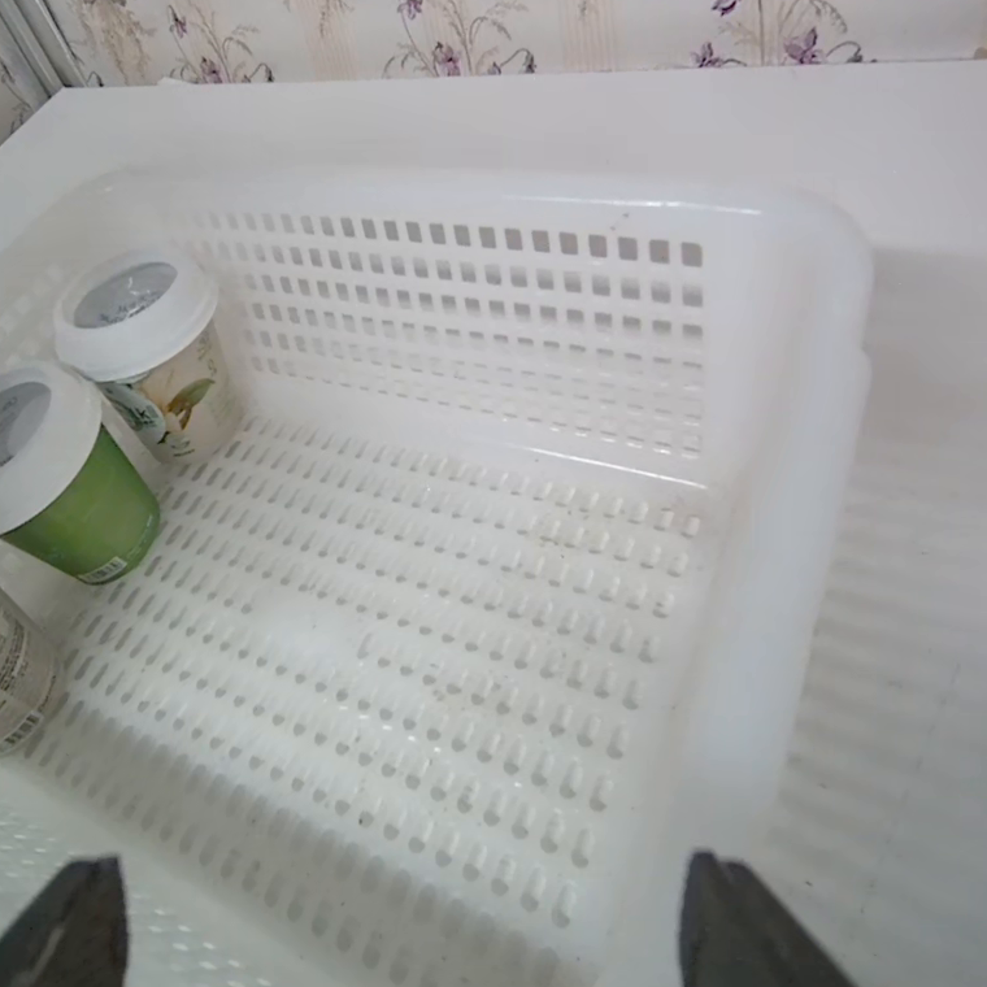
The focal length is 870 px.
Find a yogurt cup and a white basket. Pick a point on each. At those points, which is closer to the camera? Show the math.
Yogurt cup: at (131, 320), depth: about 36.7 cm
White basket: at (434, 682), depth: about 31.2 cm
Compare the depths: 31.2 < 36.7
Closer: white basket
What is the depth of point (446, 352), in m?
0.363
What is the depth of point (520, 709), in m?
0.294
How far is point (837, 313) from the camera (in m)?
0.229
